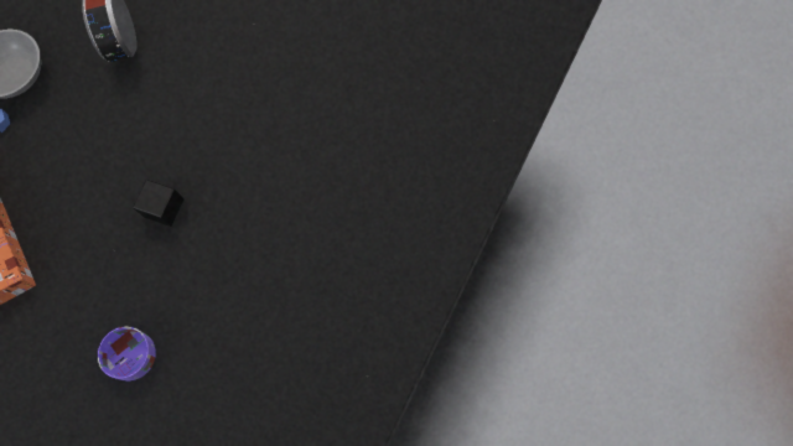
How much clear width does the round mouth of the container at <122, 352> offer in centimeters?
5.4 cm
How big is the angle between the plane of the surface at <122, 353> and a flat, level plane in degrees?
0 deg
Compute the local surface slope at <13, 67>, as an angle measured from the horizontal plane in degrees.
0 deg
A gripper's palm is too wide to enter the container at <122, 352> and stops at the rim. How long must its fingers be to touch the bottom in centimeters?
2.0 cm
